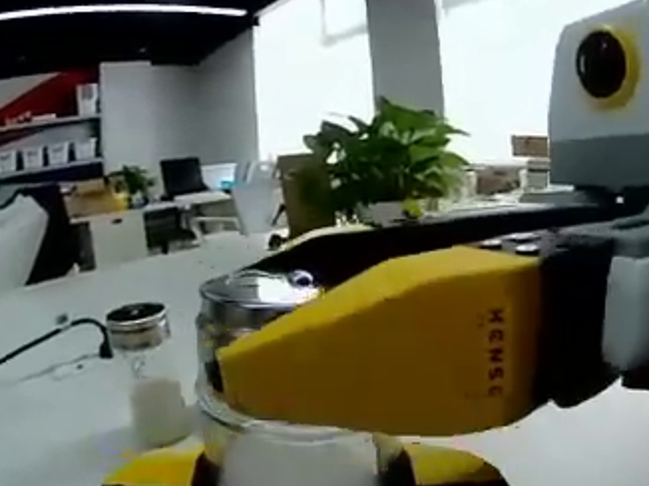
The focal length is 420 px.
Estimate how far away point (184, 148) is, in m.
5.141
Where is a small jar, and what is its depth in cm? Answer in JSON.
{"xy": [136, 325], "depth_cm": 31.1}
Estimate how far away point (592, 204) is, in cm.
10.8
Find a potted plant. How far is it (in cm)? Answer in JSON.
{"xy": [387, 162], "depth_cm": 85.2}
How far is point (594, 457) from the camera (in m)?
0.256
